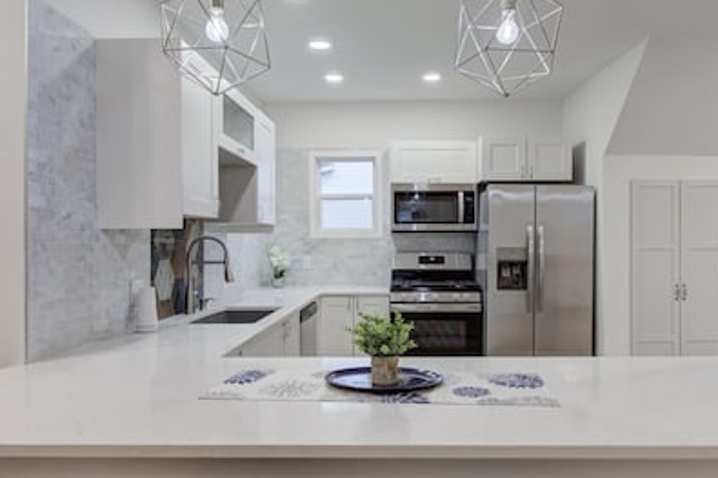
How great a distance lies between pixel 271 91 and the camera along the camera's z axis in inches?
212

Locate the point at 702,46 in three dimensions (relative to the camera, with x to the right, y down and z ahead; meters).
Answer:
(2.22, -1.25, 3.89)

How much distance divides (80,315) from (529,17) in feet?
9.09

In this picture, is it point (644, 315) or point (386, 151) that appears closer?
point (644, 315)

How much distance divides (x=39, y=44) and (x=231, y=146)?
4.10 ft

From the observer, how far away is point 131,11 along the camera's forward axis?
3.10 metres

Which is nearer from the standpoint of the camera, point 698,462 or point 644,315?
point 698,462

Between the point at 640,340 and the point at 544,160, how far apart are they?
5.30 ft

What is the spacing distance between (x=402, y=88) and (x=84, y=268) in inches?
132

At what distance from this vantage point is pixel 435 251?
5.67m

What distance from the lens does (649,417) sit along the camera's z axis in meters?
1.47

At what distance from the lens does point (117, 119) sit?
2.66m

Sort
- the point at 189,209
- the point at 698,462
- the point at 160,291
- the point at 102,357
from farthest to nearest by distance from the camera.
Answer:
the point at 160,291
the point at 189,209
the point at 102,357
the point at 698,462

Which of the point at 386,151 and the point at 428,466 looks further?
the point at 386,151

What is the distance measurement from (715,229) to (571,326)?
1337 mm

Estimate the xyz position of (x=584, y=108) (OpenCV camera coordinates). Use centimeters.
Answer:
(188, -109, 505)

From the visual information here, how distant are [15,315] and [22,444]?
990 millimetres

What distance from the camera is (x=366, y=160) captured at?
5835 millimetres

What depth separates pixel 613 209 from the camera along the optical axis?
4.69 m

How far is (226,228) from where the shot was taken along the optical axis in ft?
14.2

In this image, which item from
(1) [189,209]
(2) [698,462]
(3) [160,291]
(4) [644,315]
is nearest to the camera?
(2) [698,462]

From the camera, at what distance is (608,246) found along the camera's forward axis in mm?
4703

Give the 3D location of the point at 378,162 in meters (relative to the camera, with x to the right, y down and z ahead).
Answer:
(0.20, -0.72, 5.80)
